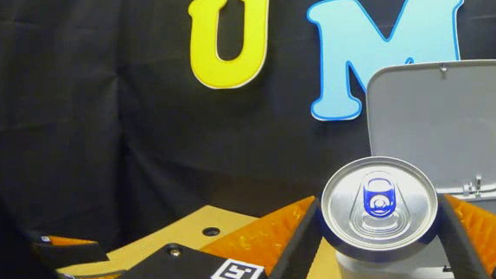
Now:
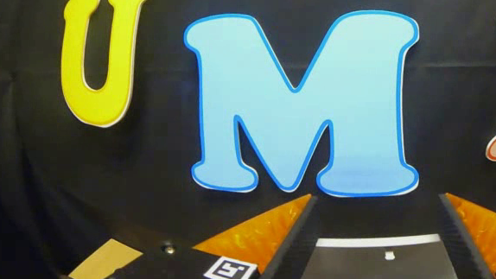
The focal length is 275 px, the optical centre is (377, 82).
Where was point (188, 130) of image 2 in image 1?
[309, 79]
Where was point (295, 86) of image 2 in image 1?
[387, 38]
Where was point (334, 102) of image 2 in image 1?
[413, 46]
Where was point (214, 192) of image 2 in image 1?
[326, 123]
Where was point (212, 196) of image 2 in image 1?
[321, 130]
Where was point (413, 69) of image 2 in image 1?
[463, 21]
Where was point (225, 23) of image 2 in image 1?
[336, 3]
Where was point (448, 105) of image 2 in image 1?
[492, 46]
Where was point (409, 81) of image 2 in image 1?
[461, 29]
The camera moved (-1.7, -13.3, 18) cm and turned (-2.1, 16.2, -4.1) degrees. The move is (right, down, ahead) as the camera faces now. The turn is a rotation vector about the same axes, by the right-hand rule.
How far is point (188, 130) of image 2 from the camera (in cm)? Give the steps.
Same point in image 1: (309, 79)
Lens distortion: too large to triangulate
Estimated depth ≈ 34.7 cm
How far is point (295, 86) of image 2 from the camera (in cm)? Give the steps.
Same point in image 1: (387, 38)
Lens distortion: too large to triangulate
Estimated depth ≈ 36.0 cm
